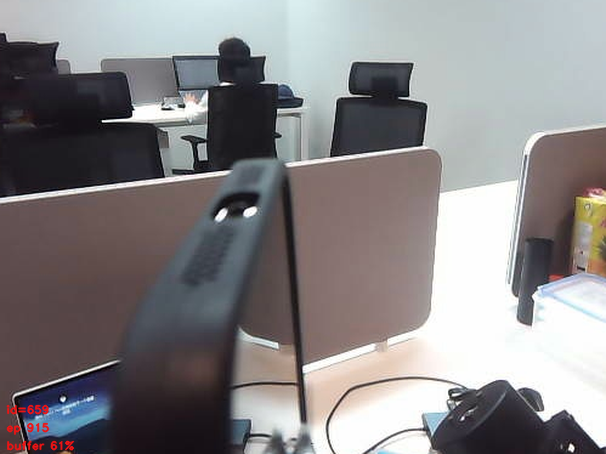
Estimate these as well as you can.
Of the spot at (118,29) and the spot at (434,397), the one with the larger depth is the spot at (118,29).
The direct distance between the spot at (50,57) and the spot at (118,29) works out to 1.35 metres.
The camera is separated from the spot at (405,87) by 2.59 metres.
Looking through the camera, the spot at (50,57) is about 3.15 metres away.
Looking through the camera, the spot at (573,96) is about 2.56 metres away.
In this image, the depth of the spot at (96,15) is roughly 4.26 metres.
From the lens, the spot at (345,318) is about 0.89 metres away.
